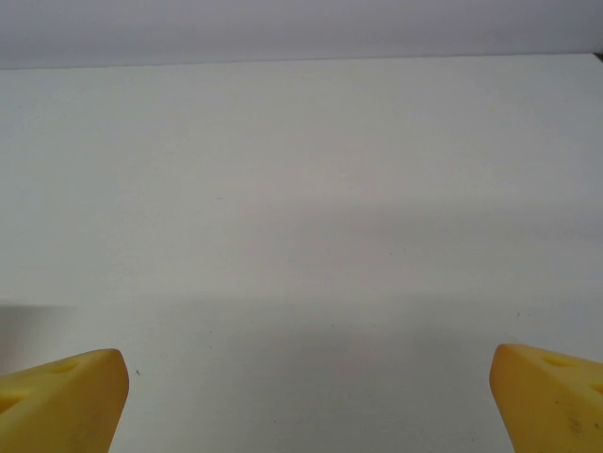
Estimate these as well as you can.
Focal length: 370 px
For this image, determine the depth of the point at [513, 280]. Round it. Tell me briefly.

Along the camera's viewing axis, the point at [513, 280] is 21 cm out.

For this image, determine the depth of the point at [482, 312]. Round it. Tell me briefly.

Along the camera's viewing axis, the point at [482, 312] is 19 cm out.

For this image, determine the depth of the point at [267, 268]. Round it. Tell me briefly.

Along the camera's viewing axis, the point at [267, 268] is 22 cm out.

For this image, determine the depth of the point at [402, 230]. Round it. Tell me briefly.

Along the camera's viewing axis, the point at [402, 230] is 23 cm out.

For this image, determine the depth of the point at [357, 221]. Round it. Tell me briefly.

Along the camera's viewing axis, the point at [357, 221] is 24 cm out.

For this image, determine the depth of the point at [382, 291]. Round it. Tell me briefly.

Along the camera's viewing axis, the point at [382, 291] is 20 cm out.

